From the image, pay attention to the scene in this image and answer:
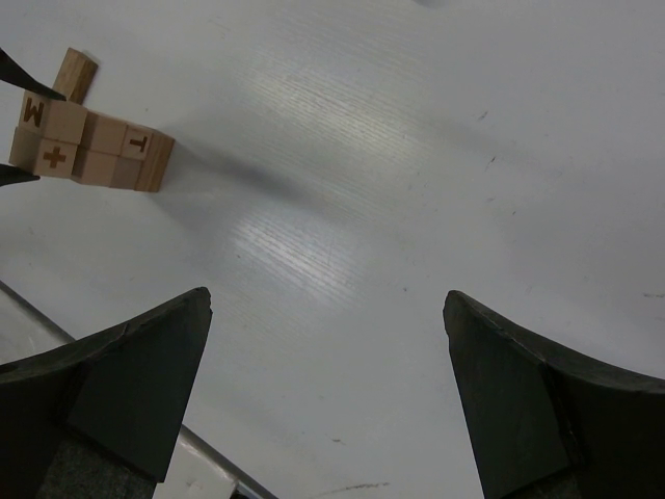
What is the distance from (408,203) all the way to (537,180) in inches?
3.86

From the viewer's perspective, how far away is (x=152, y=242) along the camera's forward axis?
0.428 meters

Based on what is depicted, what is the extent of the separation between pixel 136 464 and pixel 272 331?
0.290 metres

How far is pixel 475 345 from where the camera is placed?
0.114 meters

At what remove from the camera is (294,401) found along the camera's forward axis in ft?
1.260

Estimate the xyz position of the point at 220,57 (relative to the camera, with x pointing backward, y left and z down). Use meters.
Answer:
(-0.386, 0.114, -0.181)

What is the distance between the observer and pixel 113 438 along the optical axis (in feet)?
0.291

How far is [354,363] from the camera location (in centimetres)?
36.2

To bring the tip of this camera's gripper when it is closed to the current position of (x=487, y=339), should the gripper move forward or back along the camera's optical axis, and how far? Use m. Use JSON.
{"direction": "back", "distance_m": 0.046}

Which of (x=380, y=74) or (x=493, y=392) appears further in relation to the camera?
(x=380, y=74)

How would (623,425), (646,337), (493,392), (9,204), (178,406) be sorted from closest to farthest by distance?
(623,425)
(493,392)
(178,406)
(646,337)
(9,204)

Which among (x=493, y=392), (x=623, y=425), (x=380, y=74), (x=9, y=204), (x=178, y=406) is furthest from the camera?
(x=9, y=204)

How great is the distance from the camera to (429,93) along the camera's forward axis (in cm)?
32.6

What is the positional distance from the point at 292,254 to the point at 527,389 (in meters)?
0.305

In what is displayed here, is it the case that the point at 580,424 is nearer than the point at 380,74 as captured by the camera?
Yes

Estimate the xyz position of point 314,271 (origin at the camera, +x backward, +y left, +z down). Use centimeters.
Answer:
(-36.9, 2.4, 2.2)

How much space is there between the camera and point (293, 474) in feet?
1.280

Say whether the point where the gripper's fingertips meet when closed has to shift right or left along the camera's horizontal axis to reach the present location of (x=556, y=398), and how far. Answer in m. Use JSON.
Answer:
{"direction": "right", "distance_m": 0.043}

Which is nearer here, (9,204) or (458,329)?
(458,329)

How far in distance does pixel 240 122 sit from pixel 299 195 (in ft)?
0.305

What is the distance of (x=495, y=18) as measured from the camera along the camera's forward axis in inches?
12.05

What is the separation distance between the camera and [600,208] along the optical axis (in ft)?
0.959

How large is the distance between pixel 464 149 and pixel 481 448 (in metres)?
0.255

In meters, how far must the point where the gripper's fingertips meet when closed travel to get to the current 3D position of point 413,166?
0.213

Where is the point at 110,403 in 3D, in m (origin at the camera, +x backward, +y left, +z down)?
(-0.087, 0.050, 0.034)

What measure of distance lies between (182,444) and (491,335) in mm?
427

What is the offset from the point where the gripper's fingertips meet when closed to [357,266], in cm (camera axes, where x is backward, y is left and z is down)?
(-20.6, -2.0, -0.2)
